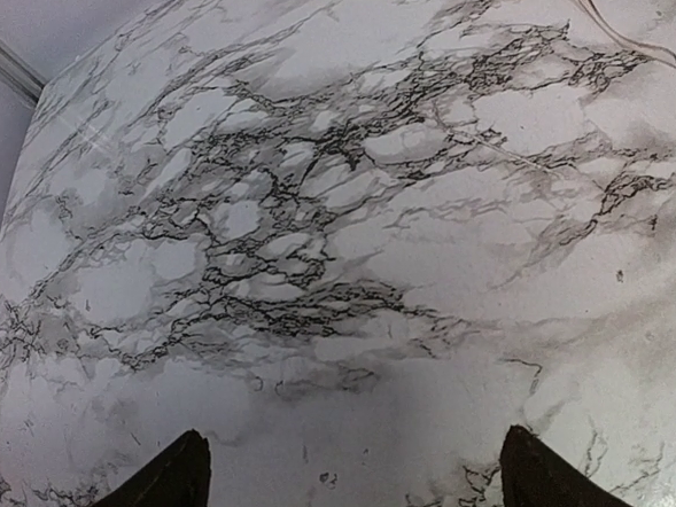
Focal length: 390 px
Out of the spot at [87, 0] and the spot at [131, 313], closest to the camera is the spot at [131, 313].
In the real scene, the spot at [79, 451] and the spot at [87, 0] are separated by 49.2 centimeters, point to point.
The offset in depth of the spot at [129, 199] relative to the spot at [469, 84] is 4.9 centimeters.
Seen from the camera, the spot at [23, 234] lies at a depth of 27.3 centimeters.
In camera coordinates, the spot at [79, 451] has a depth of 17.8 centimeters.
Along the camera's viewing axis, the spot at [200, 186] is 21.2 centimeters out.
